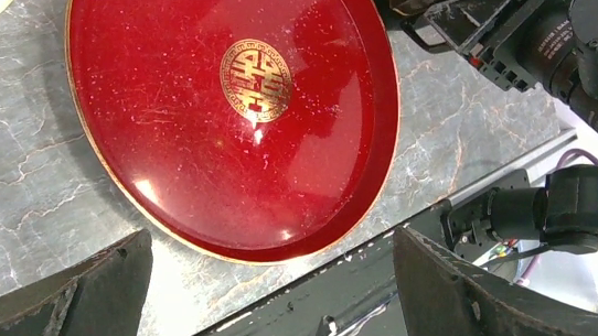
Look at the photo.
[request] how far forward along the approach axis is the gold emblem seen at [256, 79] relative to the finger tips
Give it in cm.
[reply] 22.0 cm.
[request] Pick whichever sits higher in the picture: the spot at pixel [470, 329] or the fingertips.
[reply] The fingertips.
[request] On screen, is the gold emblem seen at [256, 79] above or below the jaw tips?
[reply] Above.
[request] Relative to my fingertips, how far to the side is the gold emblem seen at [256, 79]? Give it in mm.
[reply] 14 mm left.
